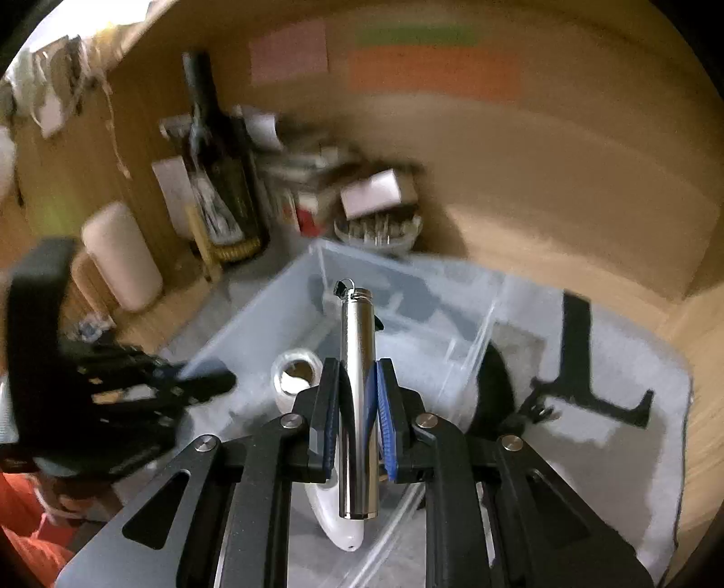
- the depth at the point at (200, 375)?
Options: 6.4 in | 9.2 in
- 6.4 in
- How far does the camera sit from the point at (434, 113)?
Options: 5.1 in | 40.8 in | 10.2 in | 20.5 in
- 10.2 in
- Tell me how far it is between the point at (380, 220) and the point at (200, 375).
Options: 9.7 in | 4.7 in | 2.3 in
- 9.7 in
- If I drew a straight line from the point at (320, 232) to the point at (197, 282), how long would it be?
Options: 7.7 in | 4.1 in
- 7.7 in
